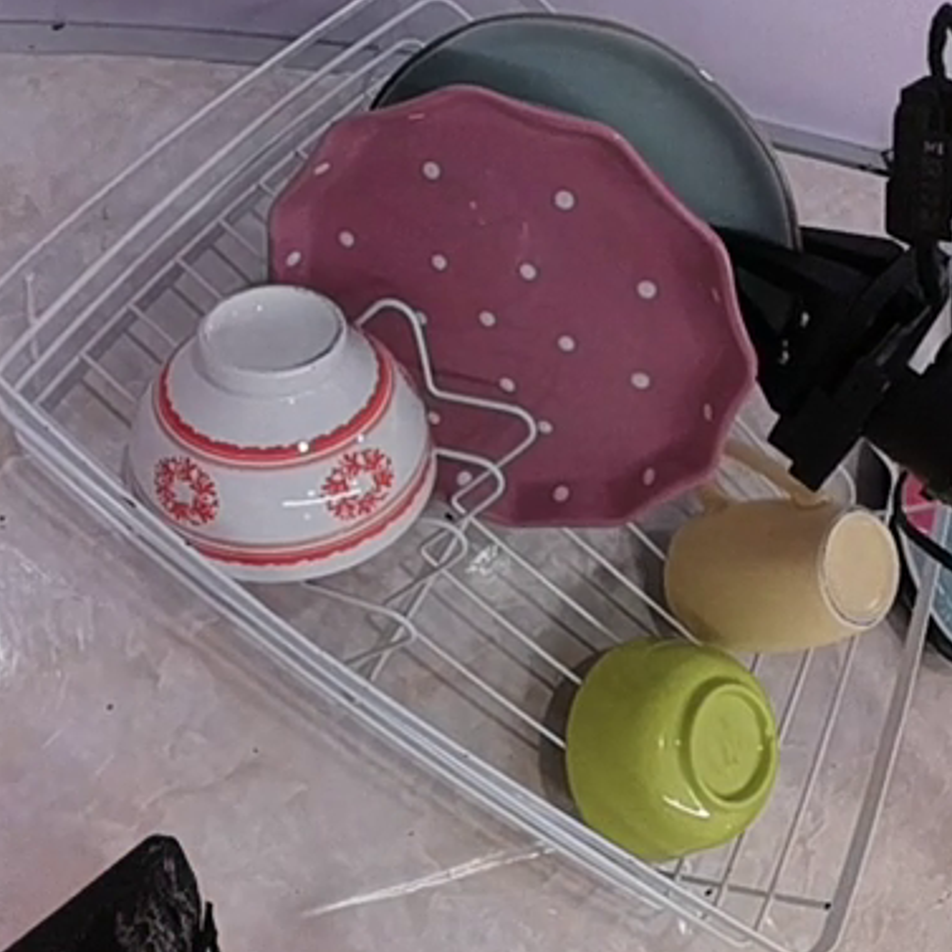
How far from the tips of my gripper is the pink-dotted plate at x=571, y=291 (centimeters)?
roughly 25 cm
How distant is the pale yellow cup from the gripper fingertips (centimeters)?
roughly 32 cm
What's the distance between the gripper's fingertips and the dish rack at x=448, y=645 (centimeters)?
roughly 31 cm
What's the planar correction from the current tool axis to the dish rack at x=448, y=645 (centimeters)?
left: 5 cm and down: 17 cm
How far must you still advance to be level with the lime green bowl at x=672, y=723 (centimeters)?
roughly 22 cm
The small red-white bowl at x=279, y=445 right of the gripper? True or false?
false
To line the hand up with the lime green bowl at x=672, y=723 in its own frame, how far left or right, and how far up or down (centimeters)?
right: 5 cm and down: 18 cm
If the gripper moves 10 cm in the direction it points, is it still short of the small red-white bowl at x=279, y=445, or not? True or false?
true
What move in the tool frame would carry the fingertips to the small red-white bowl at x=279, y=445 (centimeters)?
left: 9 cm, down: 3 cm and forward: 17 cm
